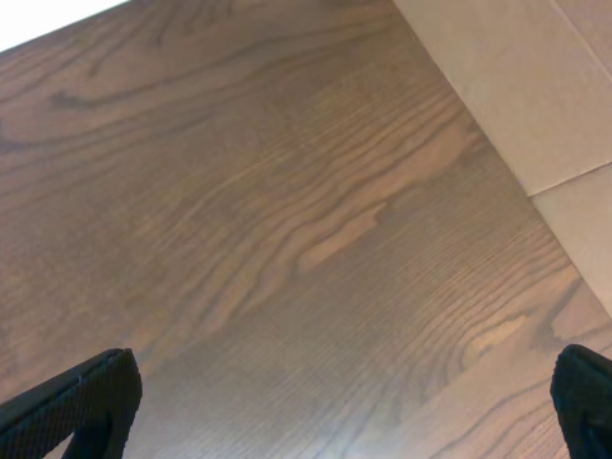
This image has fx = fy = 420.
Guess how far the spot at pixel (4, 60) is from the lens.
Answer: Approximately 43.6 cm
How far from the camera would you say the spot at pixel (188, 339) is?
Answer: Approximately 40.5 cm
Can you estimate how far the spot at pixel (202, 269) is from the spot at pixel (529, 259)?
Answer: Approximately 36.2 cm
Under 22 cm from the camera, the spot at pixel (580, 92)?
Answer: No
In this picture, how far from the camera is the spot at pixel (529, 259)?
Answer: Approximately 45.7 cm
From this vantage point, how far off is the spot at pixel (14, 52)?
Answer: Approximately 43.8 cm
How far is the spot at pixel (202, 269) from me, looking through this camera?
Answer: Approximately 41.8 cm
